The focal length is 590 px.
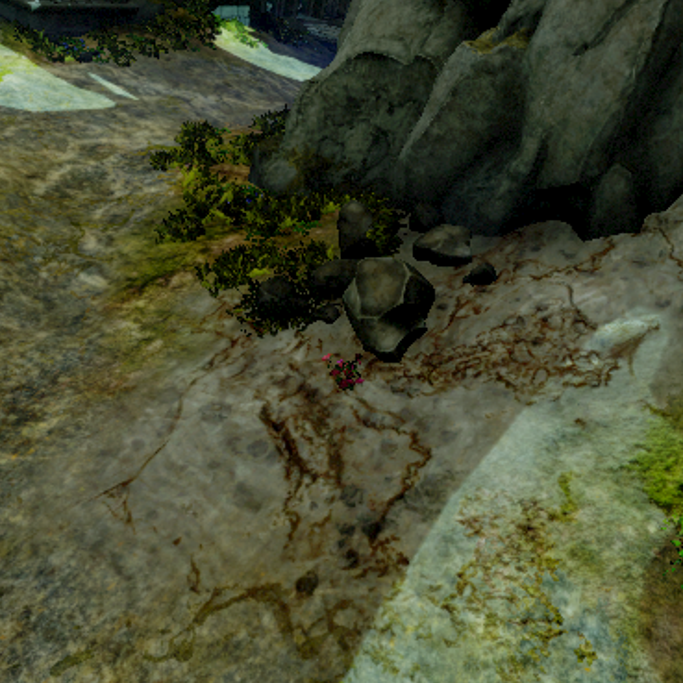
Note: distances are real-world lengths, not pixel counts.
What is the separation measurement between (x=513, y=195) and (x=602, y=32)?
85.9 inches

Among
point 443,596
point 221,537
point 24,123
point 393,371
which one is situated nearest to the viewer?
point 443,596

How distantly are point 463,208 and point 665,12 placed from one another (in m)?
3.38

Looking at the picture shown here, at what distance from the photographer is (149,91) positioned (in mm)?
16549

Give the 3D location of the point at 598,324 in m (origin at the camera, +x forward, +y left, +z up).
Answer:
(6.45, -2.86, 0.21)

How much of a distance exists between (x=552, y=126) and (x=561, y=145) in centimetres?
26

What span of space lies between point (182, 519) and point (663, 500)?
4424 mm

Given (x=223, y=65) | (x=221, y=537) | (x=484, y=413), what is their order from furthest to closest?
(x=223, y=65), (x=484, y=413), (x=221, y=537)

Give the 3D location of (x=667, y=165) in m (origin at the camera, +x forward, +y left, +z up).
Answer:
(6.71, -3.89, 2.11)

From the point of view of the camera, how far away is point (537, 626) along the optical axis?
4.86 metres

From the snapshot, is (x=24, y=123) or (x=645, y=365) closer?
(x=645, y=365)

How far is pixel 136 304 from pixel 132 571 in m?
4.28

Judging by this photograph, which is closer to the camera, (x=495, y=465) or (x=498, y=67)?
(x=495, y=465)

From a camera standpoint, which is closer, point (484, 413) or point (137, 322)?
point (484, 413)

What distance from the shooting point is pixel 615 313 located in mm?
6477

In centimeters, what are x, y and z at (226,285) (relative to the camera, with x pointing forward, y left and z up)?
(856, 163, 84)

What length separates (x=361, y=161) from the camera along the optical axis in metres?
10.9

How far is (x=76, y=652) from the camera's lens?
508 centimetres

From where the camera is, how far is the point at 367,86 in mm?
10840

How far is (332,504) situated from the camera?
5836mm

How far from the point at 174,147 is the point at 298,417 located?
365 inches

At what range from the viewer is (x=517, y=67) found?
24.3 ft

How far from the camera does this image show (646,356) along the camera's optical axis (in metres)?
6.11
